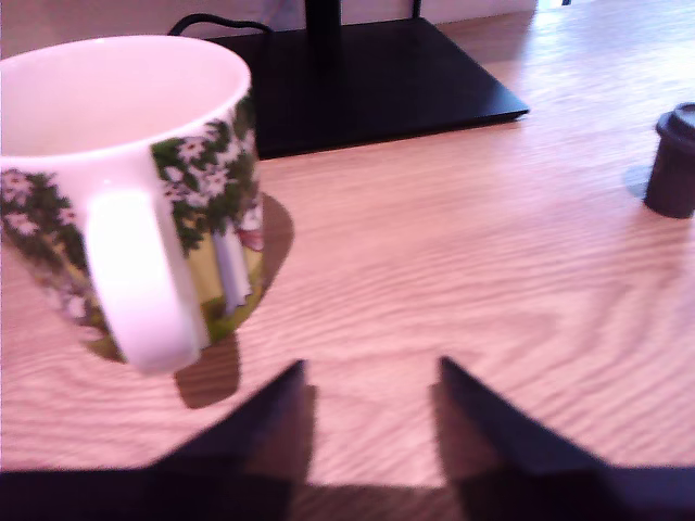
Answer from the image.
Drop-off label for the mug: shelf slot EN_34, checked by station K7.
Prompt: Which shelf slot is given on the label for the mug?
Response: Shelf slot EN_34

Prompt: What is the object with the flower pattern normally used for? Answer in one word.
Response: Drinking

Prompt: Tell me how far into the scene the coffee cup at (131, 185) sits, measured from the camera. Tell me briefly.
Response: The depth of the coffee cup at (131, 185) is 11.5 cm.

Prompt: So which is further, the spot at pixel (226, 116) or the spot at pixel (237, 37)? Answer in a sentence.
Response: Out of the spot at pixel (226, 116) and the spot at pixel (237, 37), the one further from the camera is the spot at pixel (237, 37).

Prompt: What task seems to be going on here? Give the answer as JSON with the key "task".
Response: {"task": "moving a gripper over a table to handle the objects on it"}

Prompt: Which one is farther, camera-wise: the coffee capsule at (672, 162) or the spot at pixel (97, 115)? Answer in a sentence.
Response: In this photo, of the coffee capsule at (672, 162) and the spot at pixel (97, 115), the more distant one is the coffee capsule at (672, 162).

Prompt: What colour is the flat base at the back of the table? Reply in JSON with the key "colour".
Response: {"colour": "black"}

